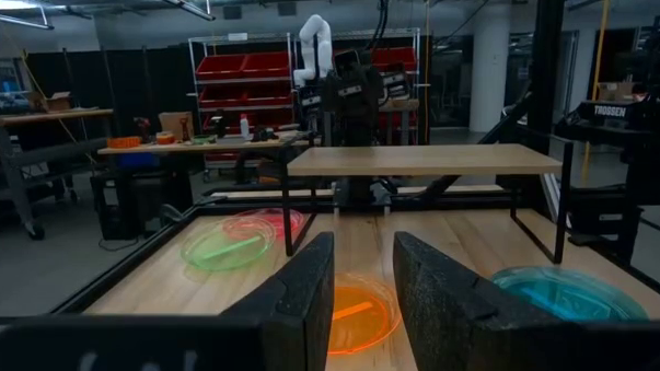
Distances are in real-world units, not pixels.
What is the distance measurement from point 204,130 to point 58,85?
209.0 cm

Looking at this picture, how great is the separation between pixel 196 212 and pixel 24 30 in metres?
5.610

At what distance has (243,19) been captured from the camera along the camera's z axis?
15.412 feet

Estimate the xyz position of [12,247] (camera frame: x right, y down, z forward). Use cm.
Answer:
(-265.8, 52.4, 299.4)

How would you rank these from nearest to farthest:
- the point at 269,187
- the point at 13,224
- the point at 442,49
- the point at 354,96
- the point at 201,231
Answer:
the point at 354,96
the point at 201,231
the point at 269,187
the point at 13,224
the point at 442,49

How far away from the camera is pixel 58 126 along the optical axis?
358.6 centimetres

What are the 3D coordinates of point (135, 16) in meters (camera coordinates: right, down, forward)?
(-2.552, -2.208, 4.688)

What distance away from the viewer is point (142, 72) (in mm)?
4123

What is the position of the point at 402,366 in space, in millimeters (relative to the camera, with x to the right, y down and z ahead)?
(70, 175, 339)

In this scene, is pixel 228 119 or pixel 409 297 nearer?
pixel 409 297

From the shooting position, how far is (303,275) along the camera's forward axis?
0.075m

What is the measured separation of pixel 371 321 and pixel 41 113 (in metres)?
4.414

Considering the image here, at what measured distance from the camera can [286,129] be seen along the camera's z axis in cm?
341.8

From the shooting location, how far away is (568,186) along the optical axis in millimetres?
497

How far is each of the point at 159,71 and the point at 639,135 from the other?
4509 mm

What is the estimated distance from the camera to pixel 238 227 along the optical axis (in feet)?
2.363

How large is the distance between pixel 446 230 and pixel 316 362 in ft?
2.063

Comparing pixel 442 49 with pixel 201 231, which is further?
pixel 442 49

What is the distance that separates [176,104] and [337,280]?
167.81 inches

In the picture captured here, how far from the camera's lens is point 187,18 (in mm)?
4692

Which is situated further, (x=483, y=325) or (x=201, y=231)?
(x=201, y=231)

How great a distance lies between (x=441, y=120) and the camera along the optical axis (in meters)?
4.515

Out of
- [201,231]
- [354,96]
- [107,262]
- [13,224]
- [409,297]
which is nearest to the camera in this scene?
[409,297]
